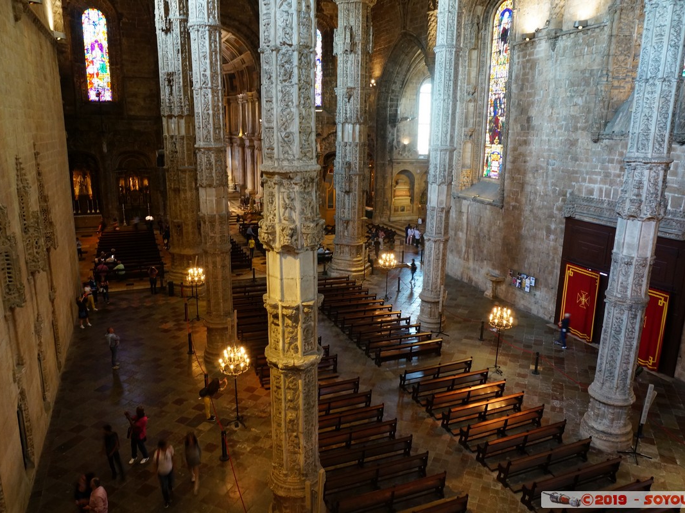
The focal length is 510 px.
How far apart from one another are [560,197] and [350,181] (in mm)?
8574

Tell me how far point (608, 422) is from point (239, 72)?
3783cm

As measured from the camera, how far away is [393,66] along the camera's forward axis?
31.9m

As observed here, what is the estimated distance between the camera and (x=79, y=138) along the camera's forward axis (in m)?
29.8

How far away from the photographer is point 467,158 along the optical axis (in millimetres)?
22019

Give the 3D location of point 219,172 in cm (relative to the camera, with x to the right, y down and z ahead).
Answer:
(-326, -225, 1352)

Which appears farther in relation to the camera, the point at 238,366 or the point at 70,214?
the point at 70,214

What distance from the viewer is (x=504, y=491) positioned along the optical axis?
951cm

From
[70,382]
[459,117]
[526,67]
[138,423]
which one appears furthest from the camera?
[459,117]

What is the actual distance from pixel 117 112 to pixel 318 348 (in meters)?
28.0

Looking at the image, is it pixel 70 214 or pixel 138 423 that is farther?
pixel 70 214

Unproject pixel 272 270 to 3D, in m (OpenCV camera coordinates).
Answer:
(-0.98, 0.19, 7.15)

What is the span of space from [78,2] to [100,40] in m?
2.06

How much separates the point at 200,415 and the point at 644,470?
9683mm

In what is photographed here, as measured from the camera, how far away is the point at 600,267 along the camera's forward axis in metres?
15.7

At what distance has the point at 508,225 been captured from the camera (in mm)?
19515

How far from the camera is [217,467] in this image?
10154 mm

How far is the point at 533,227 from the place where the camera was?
18332 millimetres

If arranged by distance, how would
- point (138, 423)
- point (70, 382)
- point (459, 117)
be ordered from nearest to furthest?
point (138, 423) → point (70, 382) → point (459, 117)

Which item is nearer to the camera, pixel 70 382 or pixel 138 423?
pixel 138 423

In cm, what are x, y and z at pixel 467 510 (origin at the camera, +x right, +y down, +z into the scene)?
(225, 457, 903)

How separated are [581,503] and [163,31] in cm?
1949

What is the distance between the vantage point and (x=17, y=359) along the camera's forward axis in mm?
9380
